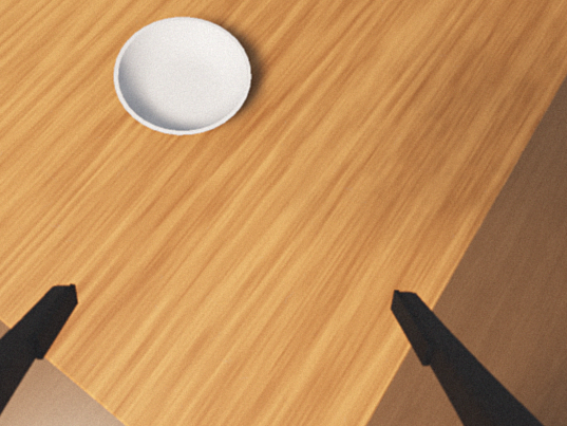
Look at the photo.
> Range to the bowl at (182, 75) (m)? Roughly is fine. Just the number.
0.33
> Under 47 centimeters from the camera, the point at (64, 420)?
No.
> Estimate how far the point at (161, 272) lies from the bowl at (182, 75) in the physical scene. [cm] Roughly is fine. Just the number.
17
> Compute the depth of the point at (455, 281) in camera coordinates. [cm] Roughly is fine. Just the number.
102
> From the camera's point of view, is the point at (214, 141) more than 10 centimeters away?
Yes.
